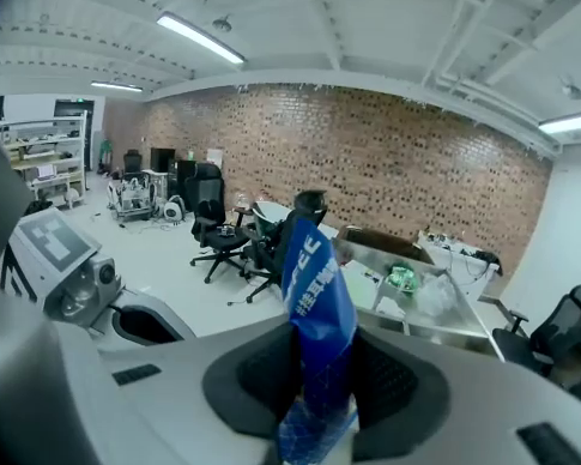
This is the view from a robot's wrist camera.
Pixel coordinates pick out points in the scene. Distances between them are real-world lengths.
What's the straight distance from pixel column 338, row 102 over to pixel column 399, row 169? 4.0 feet.
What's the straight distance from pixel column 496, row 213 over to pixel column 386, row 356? 9.6 feet.
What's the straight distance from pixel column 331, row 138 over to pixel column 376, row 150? 2.1 feet.
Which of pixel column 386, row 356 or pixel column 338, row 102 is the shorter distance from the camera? Pixel column 386, row 356.
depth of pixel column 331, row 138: 7.3 feet.
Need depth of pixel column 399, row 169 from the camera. 6.3 feet.
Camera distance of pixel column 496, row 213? 4.6 feet.
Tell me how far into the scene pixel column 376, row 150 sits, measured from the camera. 6.5 feet.
